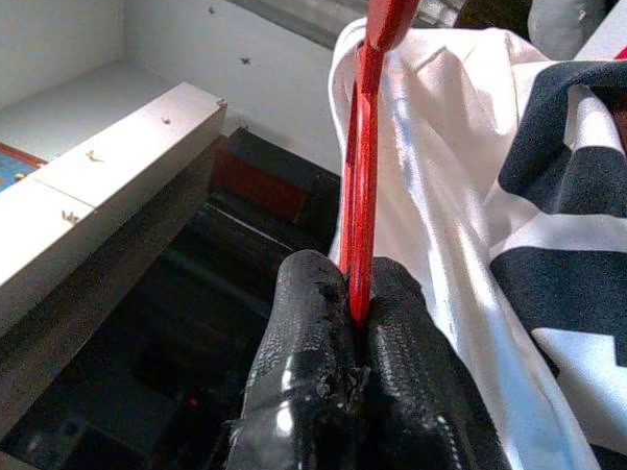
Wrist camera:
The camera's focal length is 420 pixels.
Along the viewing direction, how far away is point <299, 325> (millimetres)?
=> around 65 millimetres
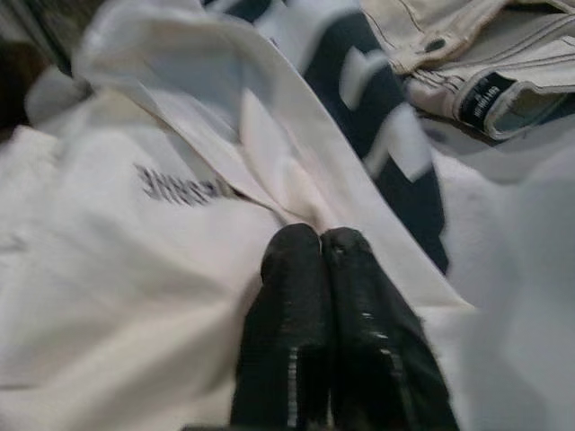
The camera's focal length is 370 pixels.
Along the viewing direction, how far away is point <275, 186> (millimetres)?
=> around 156 millimetres
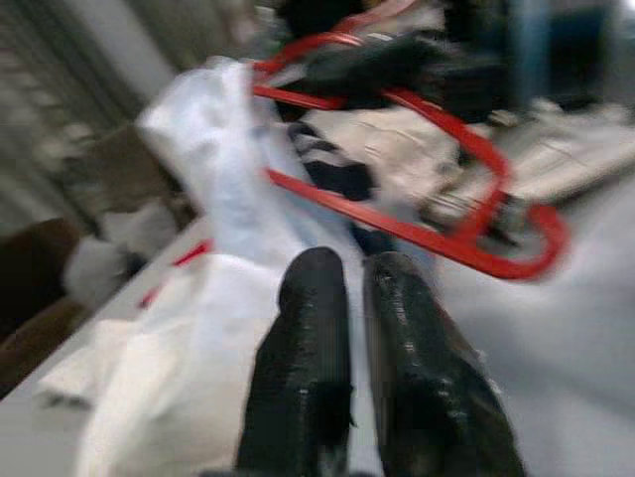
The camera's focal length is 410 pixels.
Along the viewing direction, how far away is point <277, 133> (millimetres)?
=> around 245 millimetres
